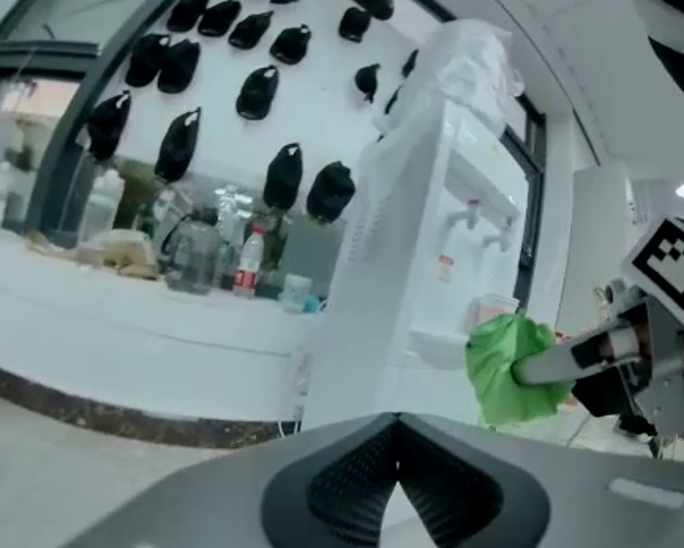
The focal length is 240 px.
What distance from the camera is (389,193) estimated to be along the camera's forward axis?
41.1 centimetres

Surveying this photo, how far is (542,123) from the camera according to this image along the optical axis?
5.159ft

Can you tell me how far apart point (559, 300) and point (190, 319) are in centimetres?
192.8

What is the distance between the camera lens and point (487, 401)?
16.2cm

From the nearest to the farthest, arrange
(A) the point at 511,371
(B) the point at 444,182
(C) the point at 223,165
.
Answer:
(A) the point at 511,371 < (B) the point at 444,182 < (C) the point at 223,165

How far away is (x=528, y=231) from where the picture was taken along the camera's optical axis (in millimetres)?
1454

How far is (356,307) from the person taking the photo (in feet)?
1.365

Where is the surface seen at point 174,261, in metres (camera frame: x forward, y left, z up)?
(0.562, 0.420, 0.037)

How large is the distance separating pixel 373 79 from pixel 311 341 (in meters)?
1.130

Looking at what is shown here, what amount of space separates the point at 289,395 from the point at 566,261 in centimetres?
184.9

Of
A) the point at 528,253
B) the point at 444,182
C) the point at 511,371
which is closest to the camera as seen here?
the point at 511,371

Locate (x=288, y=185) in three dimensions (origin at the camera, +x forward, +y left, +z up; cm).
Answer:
(82.2, 19.1, 30.5)

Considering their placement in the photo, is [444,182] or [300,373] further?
[300,373]

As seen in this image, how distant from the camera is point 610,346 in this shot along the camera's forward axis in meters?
0.094

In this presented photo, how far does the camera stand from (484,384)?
16.7 centimetres

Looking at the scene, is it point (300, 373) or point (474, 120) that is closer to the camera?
point (474, 120)

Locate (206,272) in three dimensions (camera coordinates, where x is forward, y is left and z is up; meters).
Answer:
(0.608, 0.356, 0.008)

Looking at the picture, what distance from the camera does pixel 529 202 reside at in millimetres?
1462

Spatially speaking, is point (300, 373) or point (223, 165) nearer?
point (300, 373)

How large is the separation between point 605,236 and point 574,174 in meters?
0.613

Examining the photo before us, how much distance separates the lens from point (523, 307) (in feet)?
4.662

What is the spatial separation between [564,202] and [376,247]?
74.84 inches

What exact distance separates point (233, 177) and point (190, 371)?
2.162 ft
